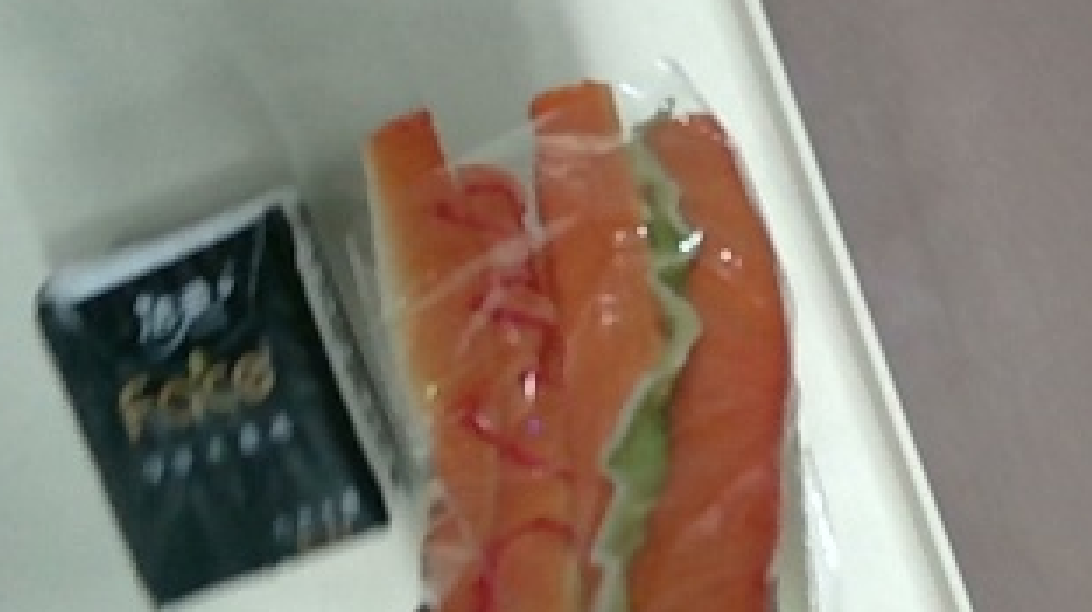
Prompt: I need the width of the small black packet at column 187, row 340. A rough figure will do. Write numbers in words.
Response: Five centimetres

